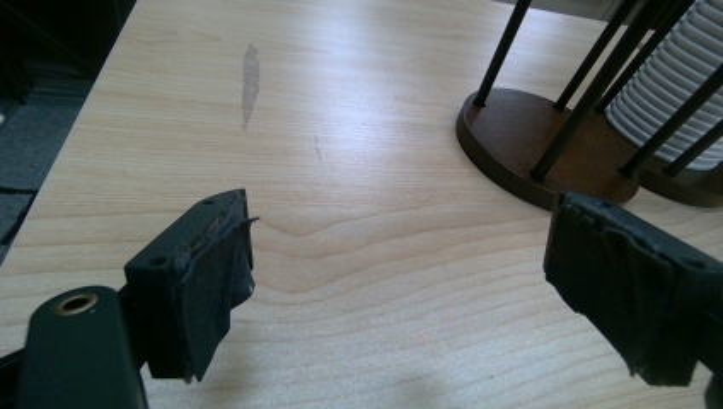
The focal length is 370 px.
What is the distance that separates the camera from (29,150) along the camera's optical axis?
3.090 feet

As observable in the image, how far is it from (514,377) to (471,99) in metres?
0.17

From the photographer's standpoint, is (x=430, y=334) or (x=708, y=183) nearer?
(x=430, y=334)

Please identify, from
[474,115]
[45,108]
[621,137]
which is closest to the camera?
[474,115]

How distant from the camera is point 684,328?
64 millimetres

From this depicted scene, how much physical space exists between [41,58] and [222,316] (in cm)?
151.5

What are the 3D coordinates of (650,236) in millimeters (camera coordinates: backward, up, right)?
(-72, -6, 57)

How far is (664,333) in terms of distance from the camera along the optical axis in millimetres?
66

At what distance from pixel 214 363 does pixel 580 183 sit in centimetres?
19.1

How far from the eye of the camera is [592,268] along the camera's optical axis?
8.2 cm

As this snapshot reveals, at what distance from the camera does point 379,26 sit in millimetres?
315

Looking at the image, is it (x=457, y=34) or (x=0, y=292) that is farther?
(x=457, y=34)

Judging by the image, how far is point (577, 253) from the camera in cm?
8.7

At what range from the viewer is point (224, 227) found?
0.08 m

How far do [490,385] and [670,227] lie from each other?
16.4 centimetres

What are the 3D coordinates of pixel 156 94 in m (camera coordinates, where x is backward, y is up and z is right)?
(-0.188, 0.056, -0.105)

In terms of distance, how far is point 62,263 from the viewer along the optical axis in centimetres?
12.0
